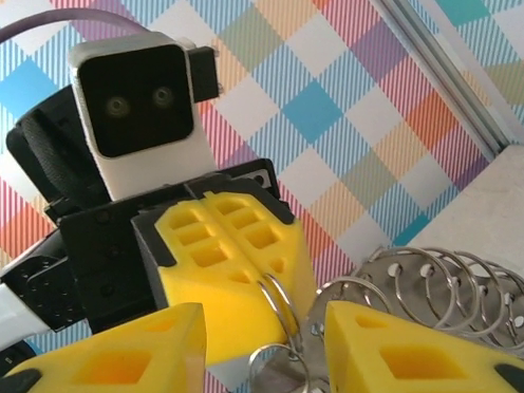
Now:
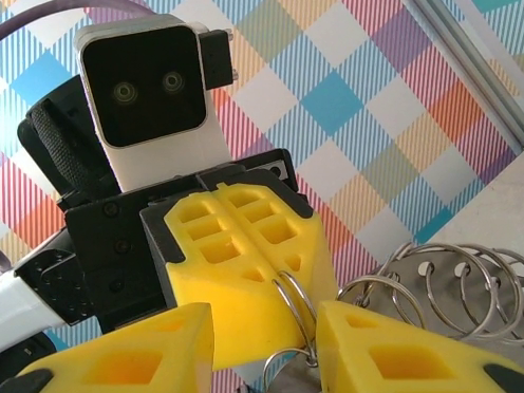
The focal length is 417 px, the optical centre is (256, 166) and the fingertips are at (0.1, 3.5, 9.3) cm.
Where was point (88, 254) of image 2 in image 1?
[80, 259]
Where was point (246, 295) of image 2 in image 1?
[233, 295]
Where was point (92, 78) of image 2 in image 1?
[87, 93]
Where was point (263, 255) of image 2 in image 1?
[249, 258]
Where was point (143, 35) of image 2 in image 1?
[135, 53]
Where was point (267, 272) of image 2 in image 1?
[253, 274]
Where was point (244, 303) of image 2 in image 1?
[232, 303]
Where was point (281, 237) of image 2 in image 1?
[265, 242]
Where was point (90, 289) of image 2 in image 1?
[81, 294]
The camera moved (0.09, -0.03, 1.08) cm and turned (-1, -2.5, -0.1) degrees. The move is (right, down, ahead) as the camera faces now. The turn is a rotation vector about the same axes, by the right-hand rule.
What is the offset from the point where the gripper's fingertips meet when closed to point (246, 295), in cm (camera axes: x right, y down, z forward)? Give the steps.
In image 1: (233, 295)
Lens distortion: small
Corrected for the turn = (233, 295) rotated by (1, 2.5, 0.1) degrees = (251, 287)
Parallax in y = 287 - 295 = -8 px, too small to triangulate
Depth ~ 10.4 cm
Right of the camera = (x - centre x) * depth / focal length = (246 - 256) * 10.4 / 417 = -0.2 cm
Down from the camera = (y - centre y) * depth / focal length = (295 - 166) * 10.4 / 417 = 3.2 cm
Offset = (right, down, depth) - fingertips = (-0.2, 3.2, 10.4) - (0.1, 3.5, 9.3) = (-0.3, -0.3, 1.1) cm
Between the fingers? maybe
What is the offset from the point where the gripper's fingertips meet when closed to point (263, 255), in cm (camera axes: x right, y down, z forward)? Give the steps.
In image 1: (249, 258)
Lens distortion: small
Corrected for the turn = (249, 258) rotated by (1, 2.5, 0.1) degrees = (267, 250)
Parallax in y = 250 - 255 = -5 px, too small to triangulate
Depth ~ 11.7 cm
Right of the camera = (x - centre x) * depth / focal length = (263 - 256) * 11.7 / 417 = 0.2 cm
Down from the camera = (y - centre y) * depth / focal length = (255 - 166) * 11.7 / 417 = 2.5 cm
Offset = (right, down, depth) - fingertips = (0.2, 2.5, 11.7) - (0.1, 3.5, 9.3) = (0.1, -1.0, 2.4) cm
Between the fingers? no
